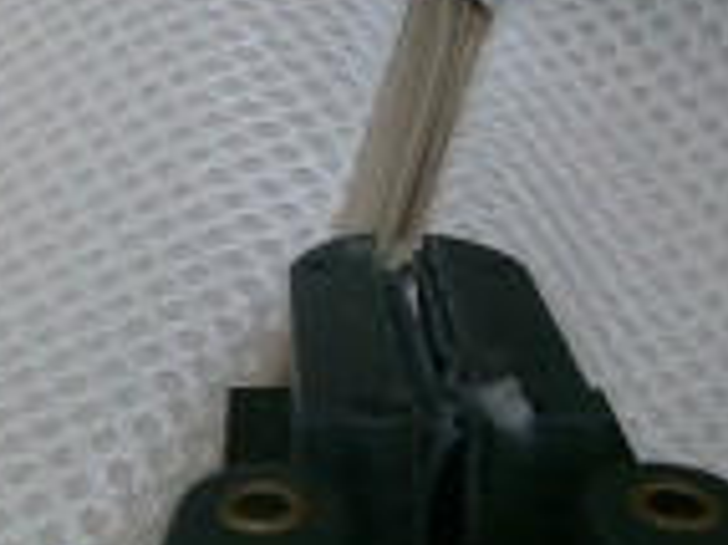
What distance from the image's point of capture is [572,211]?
14.1 cm

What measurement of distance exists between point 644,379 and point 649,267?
1.5 cm

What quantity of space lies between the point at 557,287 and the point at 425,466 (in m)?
0.061

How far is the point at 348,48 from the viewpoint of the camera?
0.500 ft

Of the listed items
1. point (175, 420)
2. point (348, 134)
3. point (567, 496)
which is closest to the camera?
point (567, 496)

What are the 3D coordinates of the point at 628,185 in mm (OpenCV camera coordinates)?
(33, -11, 141)

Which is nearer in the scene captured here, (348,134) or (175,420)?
(175,420)

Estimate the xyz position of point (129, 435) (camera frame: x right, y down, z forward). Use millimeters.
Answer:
(-26, 18, 119)

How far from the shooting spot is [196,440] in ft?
0.373

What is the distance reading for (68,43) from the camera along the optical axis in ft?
0.500

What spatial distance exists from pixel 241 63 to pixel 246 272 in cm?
3.2

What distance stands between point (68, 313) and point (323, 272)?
49 millimetres

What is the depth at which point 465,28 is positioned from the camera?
156 millimetres

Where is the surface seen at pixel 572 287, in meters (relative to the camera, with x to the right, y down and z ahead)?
(0.025, 0.002, 0.137)

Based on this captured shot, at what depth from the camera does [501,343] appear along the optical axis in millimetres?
84

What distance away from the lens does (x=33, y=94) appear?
14.9 centimetres

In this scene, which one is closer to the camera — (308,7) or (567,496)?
(567,496)

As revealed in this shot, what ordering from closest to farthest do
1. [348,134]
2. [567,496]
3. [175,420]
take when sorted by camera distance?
1. [567,496]
2. [175,420]
3. [348,134]

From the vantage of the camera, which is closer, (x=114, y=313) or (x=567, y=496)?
(x=567, y=496)

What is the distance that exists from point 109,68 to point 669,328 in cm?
8.1

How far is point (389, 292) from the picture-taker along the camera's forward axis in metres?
0.098

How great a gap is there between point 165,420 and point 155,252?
0.094 feet

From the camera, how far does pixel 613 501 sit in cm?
7.1
